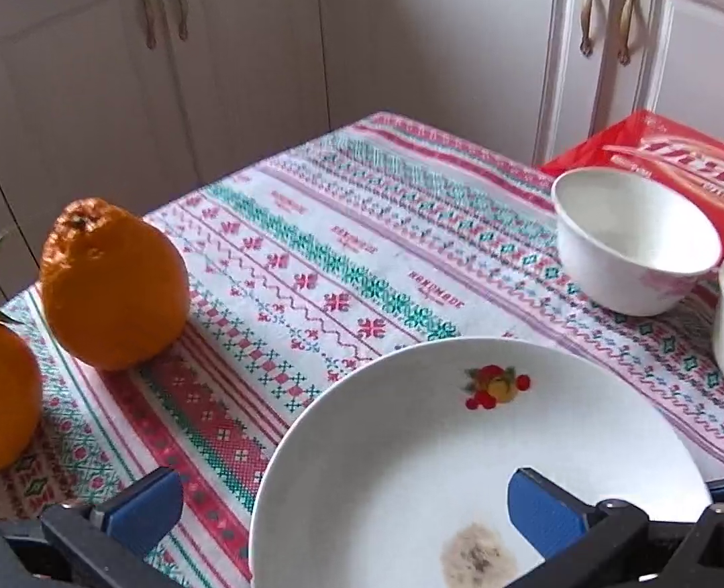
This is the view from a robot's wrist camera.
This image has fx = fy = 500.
Operator: how about the spot at x=13, y=18, is it farther than 38 centimetres from the camera
[a] No
[b] Yes
Robot: [b]
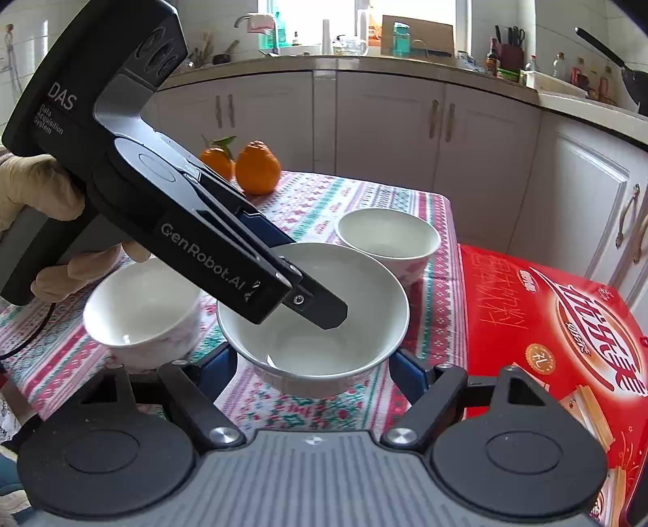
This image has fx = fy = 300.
Operator: how about the spot at x=138, y=99, is it farther than 7 centimetres from the camera
[a] No
[b] Yes
Robot: [b]
